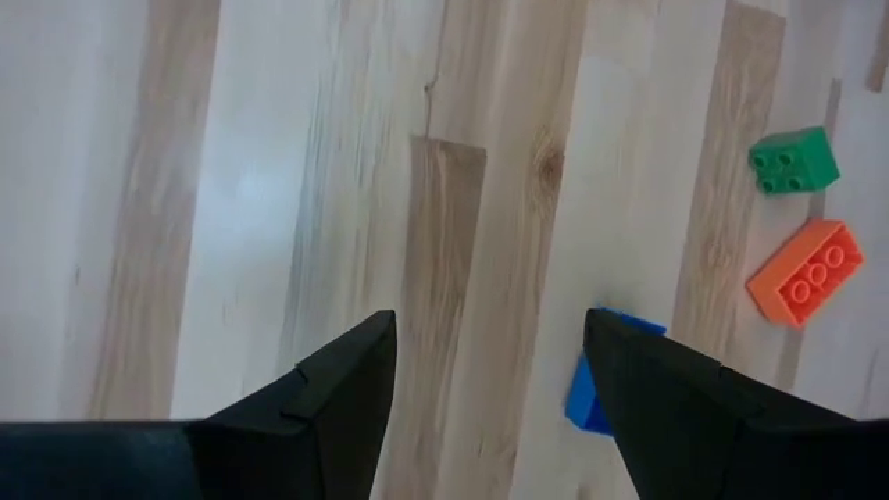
The along-axis distance from the fingertips to the blue block at [585, 414] works out to 95 millimeters.
For the fingertips to be even with the orange block at [813, 264], the arm must advance 148 millimeters.
Distance from the fingertips to the long green studded brick at [792, 160]: 238 millimeters.
The lateral move that lines the hand up with the blue block at [585, 414] is 61 millimeters to the right.
The lateral offset of the orange block at [813, 264] from the gripper fingertips is 203 millimeters to the right.
